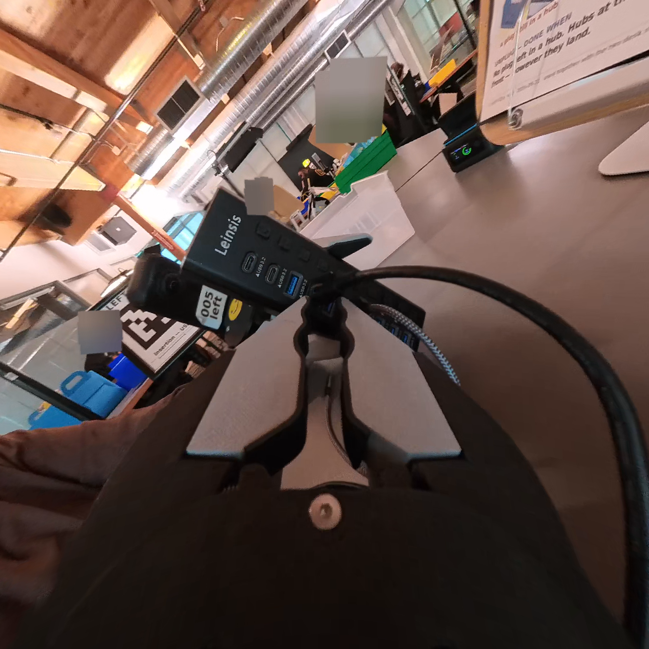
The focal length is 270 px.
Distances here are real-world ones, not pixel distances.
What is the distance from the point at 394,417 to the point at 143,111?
602.5 cm

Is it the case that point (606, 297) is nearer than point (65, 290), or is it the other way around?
point (606, 297)

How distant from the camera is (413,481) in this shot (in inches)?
2.41

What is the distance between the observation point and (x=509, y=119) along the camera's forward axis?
0.683ft

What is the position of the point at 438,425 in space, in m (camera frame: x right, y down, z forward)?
(0.029, 0.026, 0.070)

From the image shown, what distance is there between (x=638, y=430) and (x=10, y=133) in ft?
16.909

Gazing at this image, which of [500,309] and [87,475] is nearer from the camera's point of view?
[500,309]

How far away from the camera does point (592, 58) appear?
0.163 m

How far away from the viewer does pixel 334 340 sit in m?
0.160

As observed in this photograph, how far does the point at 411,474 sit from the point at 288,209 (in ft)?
6.756

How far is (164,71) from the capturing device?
3983 mm

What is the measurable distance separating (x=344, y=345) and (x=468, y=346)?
14.0 centimetres

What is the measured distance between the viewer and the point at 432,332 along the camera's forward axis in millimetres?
245

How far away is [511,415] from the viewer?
0.504 feet

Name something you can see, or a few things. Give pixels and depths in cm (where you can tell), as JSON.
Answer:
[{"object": "braided cable", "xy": [437, 352]}, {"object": "white bin", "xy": [369, 217], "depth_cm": 40.1}, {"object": "screen", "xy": [463, 151], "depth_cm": 46.1}, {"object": "grey table", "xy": [527, 228], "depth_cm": 25.7}, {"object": "thick black cable", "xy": [527, 309]}]

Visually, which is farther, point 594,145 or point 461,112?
point 461,112

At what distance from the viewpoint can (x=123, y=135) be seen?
408.7cm

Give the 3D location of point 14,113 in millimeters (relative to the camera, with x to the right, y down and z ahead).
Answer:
(-3336, -2265, 2926)
